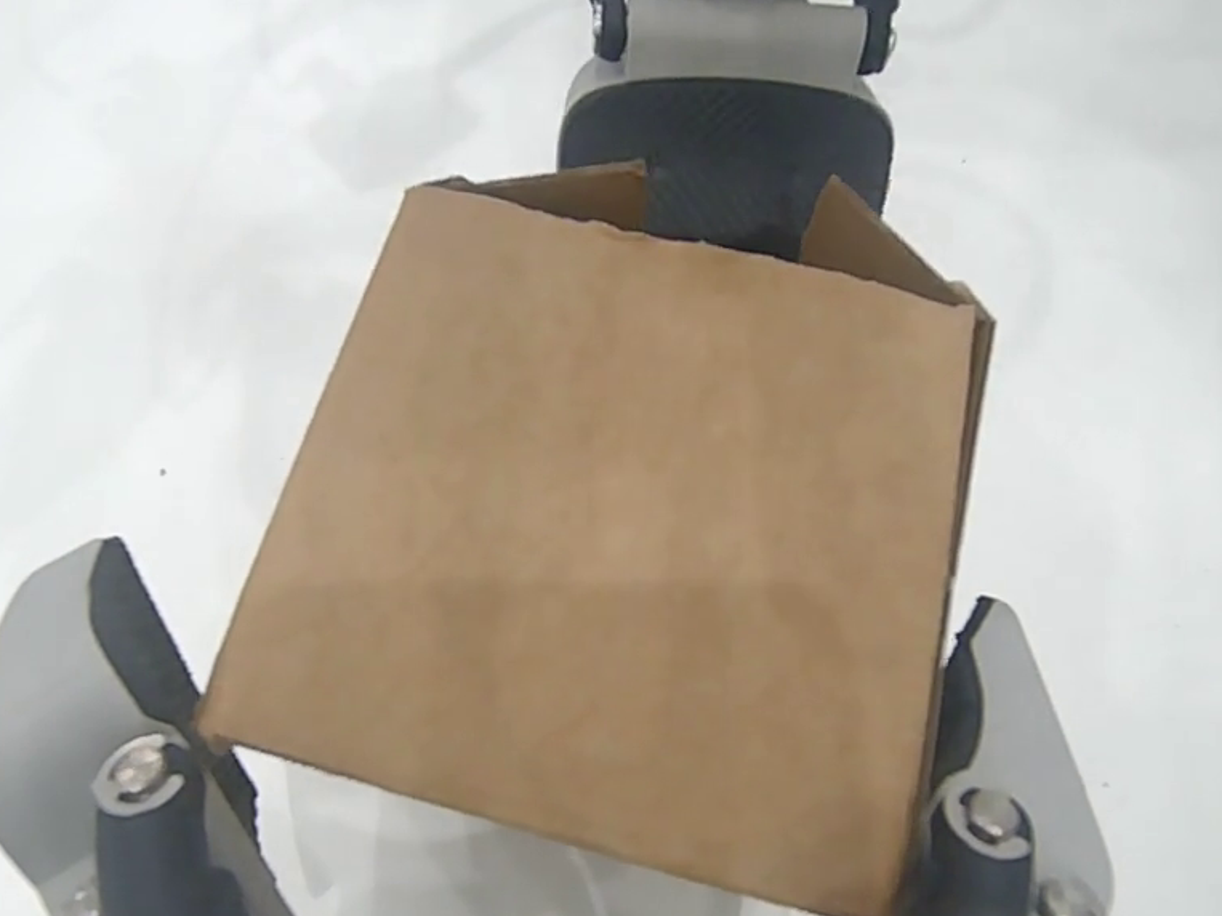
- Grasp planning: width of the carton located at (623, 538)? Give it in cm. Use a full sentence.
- Width-wise, the carton located at (623, 538) comes in at 8.3 centimetres.
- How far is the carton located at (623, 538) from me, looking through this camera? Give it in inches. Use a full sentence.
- The camera sees the carton located at (623, 538) at a depth of 3.6 inches.
